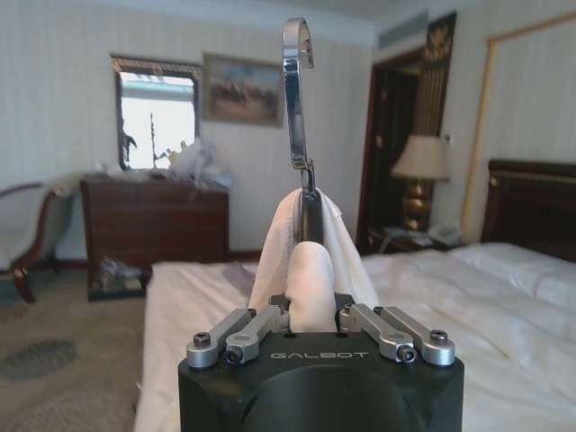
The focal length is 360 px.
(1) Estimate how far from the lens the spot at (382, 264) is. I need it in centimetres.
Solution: 186.8
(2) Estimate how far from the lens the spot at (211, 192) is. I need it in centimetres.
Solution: 292.8
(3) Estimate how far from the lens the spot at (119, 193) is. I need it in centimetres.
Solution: 271.0
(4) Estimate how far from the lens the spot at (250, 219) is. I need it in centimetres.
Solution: 357.2
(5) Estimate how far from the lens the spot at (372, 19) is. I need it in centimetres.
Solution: 345.5
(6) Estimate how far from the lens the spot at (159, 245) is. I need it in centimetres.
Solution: 289.1
